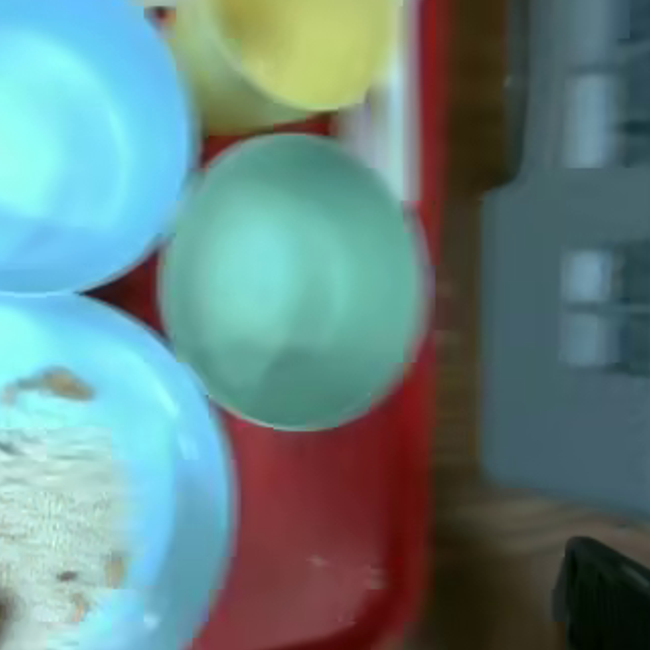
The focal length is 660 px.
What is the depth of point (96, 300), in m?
0.278
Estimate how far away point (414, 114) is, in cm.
33.4
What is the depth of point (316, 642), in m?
0.332
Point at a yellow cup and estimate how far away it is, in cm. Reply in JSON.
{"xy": [278, 35], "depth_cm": 29.2}
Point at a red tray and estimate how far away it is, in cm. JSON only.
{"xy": [318, 600], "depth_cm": 33.2}
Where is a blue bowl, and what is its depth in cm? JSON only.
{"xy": [9, 128], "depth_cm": 26.1}
